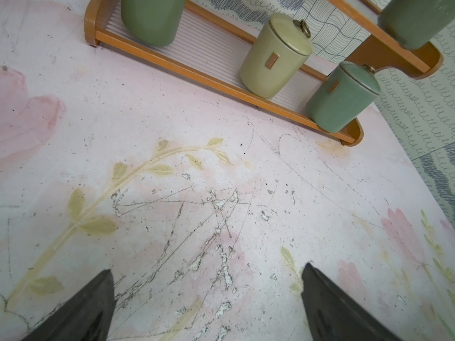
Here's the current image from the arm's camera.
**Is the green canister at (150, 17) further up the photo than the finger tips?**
yes

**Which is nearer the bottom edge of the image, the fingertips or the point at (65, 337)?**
the point at (65, 337)

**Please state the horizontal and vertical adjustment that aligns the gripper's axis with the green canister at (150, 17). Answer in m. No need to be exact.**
0.07 left, then 0.14 up

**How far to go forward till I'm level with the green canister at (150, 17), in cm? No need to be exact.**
23

